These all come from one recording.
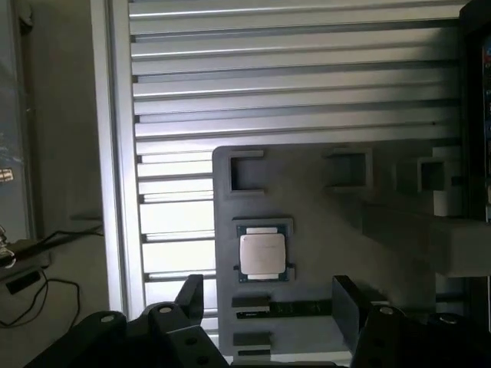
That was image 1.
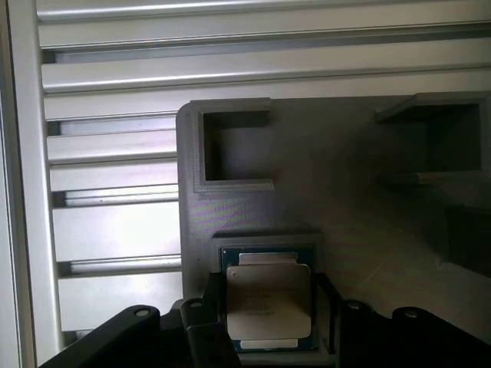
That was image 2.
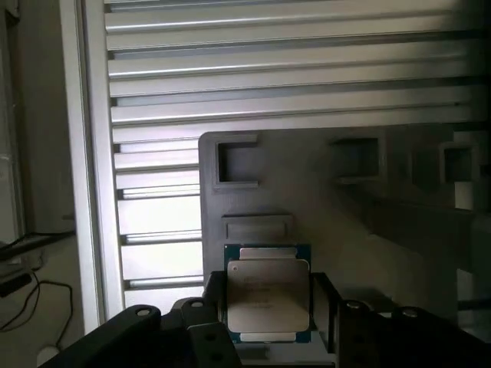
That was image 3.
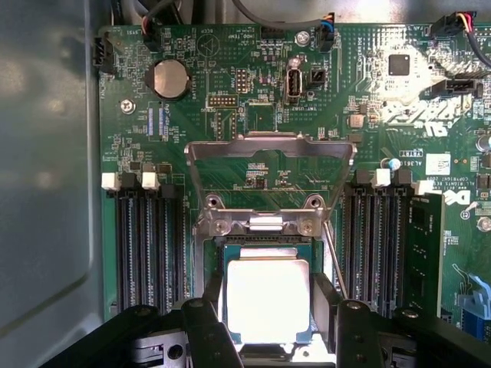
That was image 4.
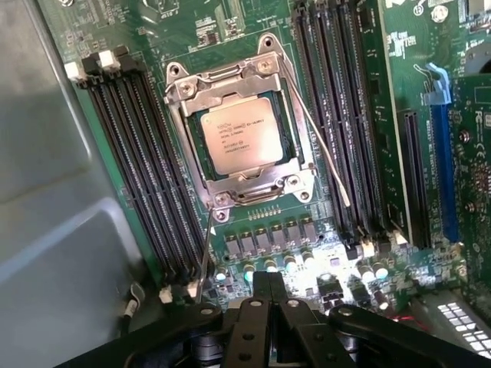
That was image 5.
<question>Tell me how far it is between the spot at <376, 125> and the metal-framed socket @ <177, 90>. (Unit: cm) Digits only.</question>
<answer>12</answer>
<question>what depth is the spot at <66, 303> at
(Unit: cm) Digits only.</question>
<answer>14</answer>
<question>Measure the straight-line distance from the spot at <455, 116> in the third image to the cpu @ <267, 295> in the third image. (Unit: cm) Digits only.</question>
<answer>24</answer>
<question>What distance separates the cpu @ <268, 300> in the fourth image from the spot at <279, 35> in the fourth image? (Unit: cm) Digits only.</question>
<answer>14</answer>
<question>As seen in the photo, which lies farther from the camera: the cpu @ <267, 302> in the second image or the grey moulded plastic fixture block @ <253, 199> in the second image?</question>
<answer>grey moulded plastic fixture block</answer>
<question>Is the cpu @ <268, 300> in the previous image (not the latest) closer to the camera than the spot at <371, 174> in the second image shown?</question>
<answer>Yes</answer>
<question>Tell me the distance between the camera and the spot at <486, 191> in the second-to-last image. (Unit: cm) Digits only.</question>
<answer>16</answer>
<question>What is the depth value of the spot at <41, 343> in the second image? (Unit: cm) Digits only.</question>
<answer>17</answer>
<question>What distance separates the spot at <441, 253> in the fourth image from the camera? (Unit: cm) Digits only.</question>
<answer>13</answer>
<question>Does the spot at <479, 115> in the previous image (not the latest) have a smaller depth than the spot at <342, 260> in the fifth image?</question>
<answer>Yes</answer>
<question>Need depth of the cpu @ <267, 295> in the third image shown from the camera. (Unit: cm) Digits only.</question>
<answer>14</answer>
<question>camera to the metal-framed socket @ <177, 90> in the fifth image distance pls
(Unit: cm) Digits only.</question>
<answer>18</answer>
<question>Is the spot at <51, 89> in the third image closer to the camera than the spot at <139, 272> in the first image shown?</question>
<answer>No</answer>
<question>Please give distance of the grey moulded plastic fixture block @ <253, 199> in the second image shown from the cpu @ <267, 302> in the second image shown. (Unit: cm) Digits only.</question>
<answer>5</answer>
